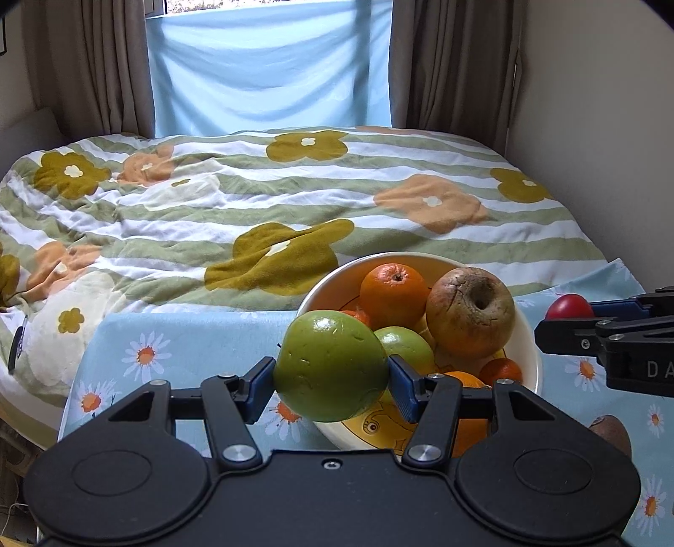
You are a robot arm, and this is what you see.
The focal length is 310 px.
the large green apple near (333, 365) grasp width: 4.8 centimeters
3D distance between the striped flower quilt near (295, 202) and the white bowl near (528, 338): 62.9 centimeters
